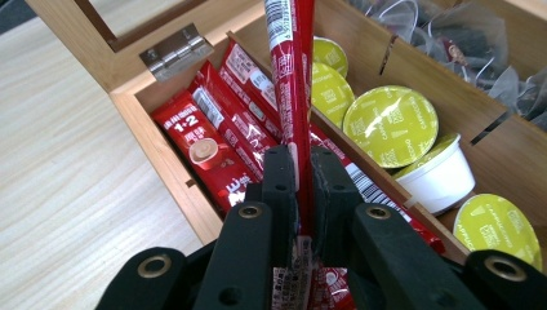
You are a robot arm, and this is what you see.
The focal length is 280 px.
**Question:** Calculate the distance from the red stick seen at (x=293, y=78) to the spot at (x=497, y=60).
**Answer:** about 15.8 cm

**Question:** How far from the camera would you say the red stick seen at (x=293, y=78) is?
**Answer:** about 9.7 cm

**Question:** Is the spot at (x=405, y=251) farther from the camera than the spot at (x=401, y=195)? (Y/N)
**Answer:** N

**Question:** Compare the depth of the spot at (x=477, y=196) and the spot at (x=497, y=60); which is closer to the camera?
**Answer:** the spot at (x=477, y=196)

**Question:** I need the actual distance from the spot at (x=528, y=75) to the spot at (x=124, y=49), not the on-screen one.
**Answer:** about 24.5 cm

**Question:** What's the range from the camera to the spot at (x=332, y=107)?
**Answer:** about 18.2 cm

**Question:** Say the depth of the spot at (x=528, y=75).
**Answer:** about 17.5 cm

